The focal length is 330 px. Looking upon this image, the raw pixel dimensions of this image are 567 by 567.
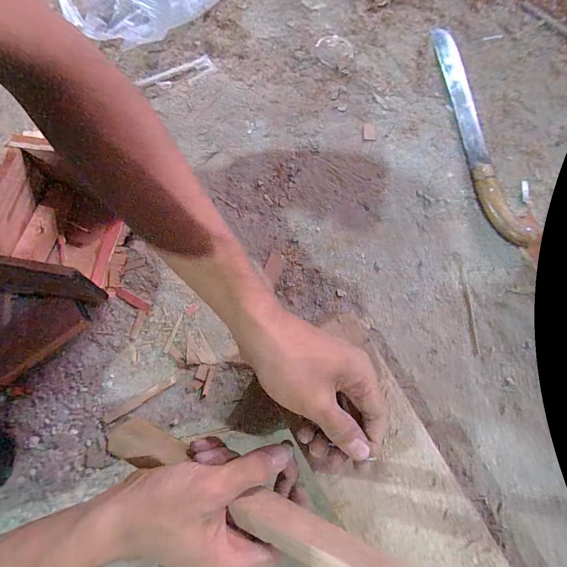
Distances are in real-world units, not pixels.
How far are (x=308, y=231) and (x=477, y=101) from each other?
312mm

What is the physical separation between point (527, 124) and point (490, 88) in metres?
0.073

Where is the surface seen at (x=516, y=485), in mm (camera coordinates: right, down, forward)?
(253, 219, 353)

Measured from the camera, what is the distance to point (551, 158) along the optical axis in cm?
44.3

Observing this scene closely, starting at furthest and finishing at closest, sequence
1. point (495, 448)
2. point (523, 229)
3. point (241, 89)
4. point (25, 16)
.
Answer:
point (241, 89) → point (523, 229) → point (495, 448) → point (25, 16)

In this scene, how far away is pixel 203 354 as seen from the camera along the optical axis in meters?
0.381

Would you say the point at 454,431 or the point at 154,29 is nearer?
the point at 454,431

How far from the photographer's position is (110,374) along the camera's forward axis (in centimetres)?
38.1

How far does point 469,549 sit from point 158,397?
0.330 metres

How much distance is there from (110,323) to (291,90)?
1.267 ft

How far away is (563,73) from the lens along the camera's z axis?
0.461m

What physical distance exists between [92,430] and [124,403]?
46mm

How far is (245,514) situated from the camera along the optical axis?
0.220 metres

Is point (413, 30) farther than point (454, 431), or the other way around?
point (413, 30)

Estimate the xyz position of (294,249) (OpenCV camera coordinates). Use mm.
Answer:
(14, -42, 403)

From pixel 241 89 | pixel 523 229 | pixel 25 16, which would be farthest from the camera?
pixel 241 89

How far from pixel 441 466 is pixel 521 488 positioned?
146mm

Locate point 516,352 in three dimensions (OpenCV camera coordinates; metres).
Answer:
(0.272, 0.081, 0.379)

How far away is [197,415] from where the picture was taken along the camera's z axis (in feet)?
1.207

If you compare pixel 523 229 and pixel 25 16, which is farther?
pixel 523 229

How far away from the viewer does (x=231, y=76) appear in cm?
46.2

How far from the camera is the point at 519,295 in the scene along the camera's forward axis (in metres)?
0.398

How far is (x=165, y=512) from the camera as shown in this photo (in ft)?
0.662
